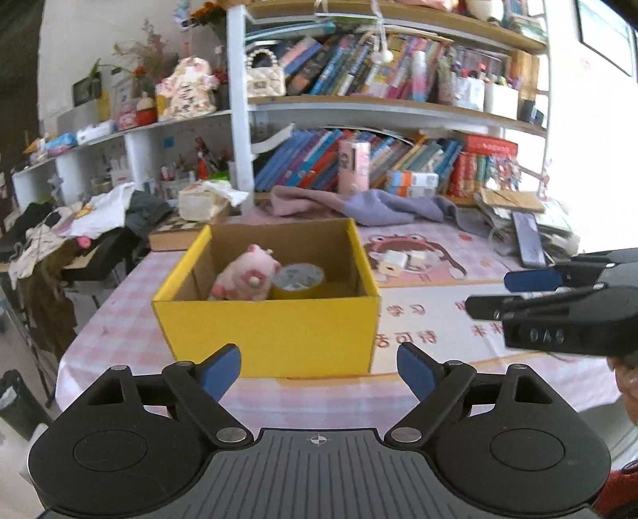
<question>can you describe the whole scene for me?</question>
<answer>a gripper's black jaws are in front of a table with a checkered cloth, where an open yellow box holds a pink pig-like toy and a round roll-like item. behind it are shelves packed with books and small items, and there's a pile of clothes off to the left. another black gripper and part of someone's hand show on the right.</answer>
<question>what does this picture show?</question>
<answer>a cluttered room with an open yellow box on a table, full bookshelves behind it and black gripper jaws up front.</answer>
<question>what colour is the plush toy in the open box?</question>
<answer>pink</answer>
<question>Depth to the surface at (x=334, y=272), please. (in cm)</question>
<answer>50.2 centimeters</answer>
